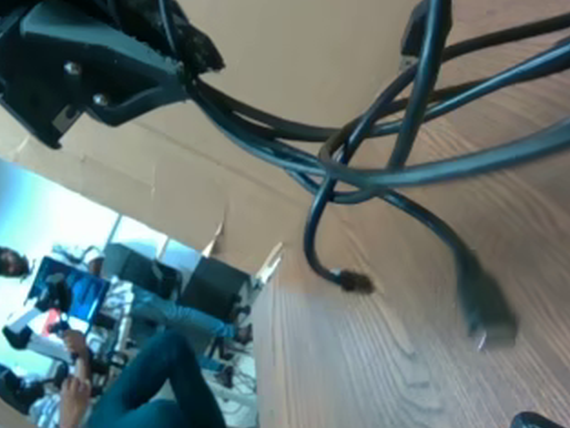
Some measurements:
the spot at (15, 159) vs the spot at (121, 84) closest = spot at (121, 84)
the spot at (24, 224) / the spot at (82, 79) distance (millimetres) = 3651
foreground pick, the spot at (472, 6) vs the spot at (243, 90) = spot at (472, 6)
distance from camera to the spot at (82, 79) (millimetres) = 256
